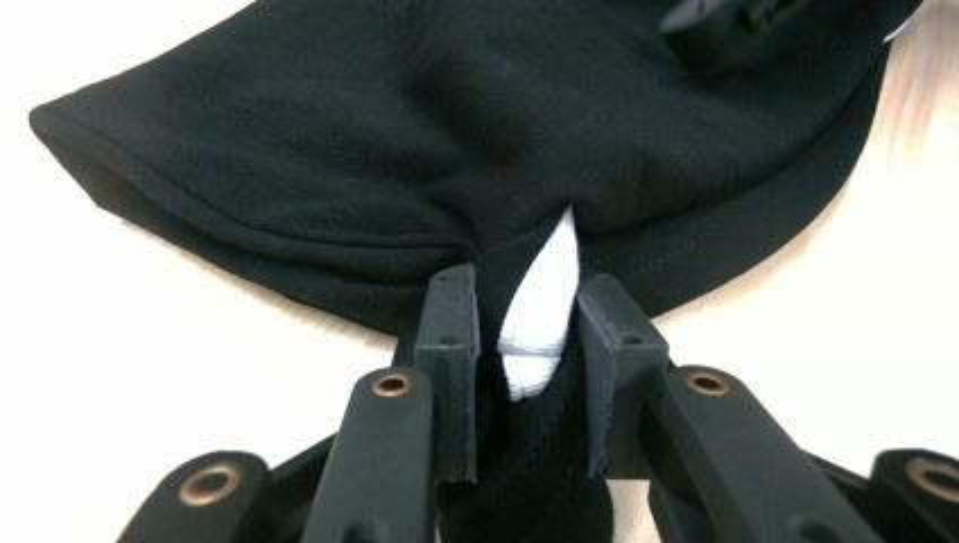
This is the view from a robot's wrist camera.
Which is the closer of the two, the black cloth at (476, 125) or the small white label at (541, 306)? The small white label is nearer the lens.
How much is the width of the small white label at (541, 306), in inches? Close to 0.5 inches.
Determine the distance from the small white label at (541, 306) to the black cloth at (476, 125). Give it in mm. ~75 millimeters
